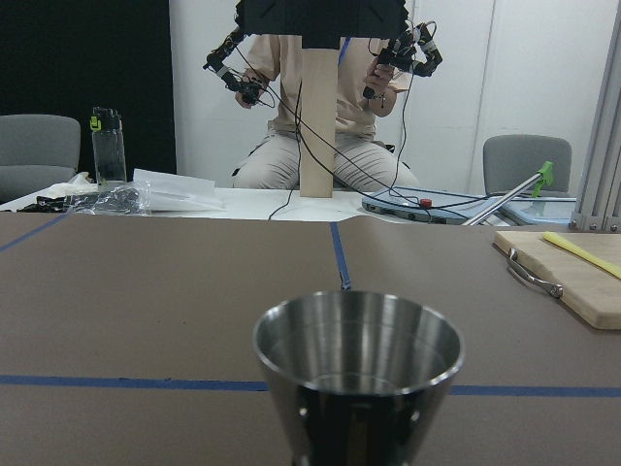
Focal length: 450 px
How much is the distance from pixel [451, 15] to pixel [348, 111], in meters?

1.15 meters

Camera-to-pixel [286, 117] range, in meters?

1.66 meters

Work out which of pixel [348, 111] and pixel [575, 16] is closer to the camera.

pixel [348, 111]

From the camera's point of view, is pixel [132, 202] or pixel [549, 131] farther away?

pixel [549, 131]

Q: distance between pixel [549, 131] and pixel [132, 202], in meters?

2.46 meters

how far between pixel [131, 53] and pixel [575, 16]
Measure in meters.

2.35 meters

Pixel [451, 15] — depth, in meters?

2.38 meters

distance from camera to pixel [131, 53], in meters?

2.25 meters

